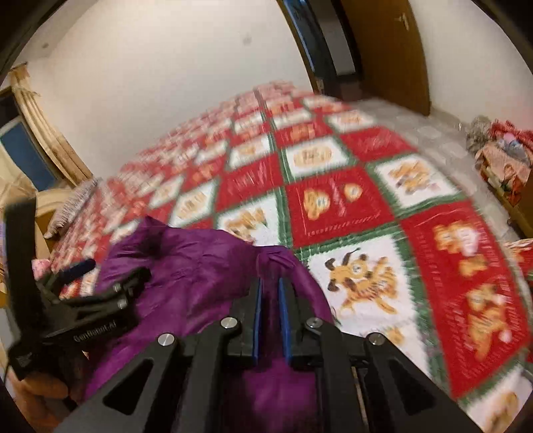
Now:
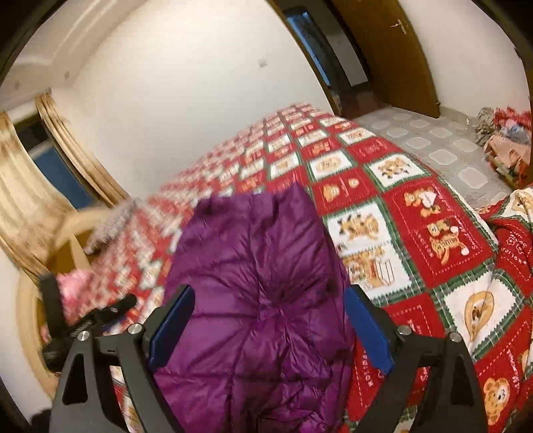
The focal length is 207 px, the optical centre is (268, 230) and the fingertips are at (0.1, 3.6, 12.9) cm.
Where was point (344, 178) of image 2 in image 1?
[337, 182]
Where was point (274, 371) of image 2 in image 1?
out of view
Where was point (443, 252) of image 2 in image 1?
[484, 341]
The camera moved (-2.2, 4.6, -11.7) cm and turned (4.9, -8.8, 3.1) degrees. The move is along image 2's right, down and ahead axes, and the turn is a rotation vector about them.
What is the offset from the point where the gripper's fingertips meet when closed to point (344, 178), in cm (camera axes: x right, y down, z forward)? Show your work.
Match in image 1: (337, 182)
Lens distortion: too large to triangulate
Depth ~ 31.5 cm
Right of the camera ~ 12.5 cm
Down from the camera ~ -8.5 cm
Offset = (right, down, depth) - fingertips = (12.5, -8.5, 31.5) - (0.1, 3.6, 12.9) = (12.4, -12.1, 18.6) cm
Would the fingertips close on that exact spot? no
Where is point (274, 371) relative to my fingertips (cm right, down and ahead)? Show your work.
Match in image 1: out of view, so can't triangulate
Depth ~ 14.4 cm
Right of the camera ~ 0.5 cm
Down from the camera ~ 11.9 cm
Offset = (right, down, depth) - fingertips = (0.5, 11.9, 14.4) - (0.1, 3.6, 12.9) = (0.4, 8.3, 1.5) cm
Would the fingertips close on that exact spot? no
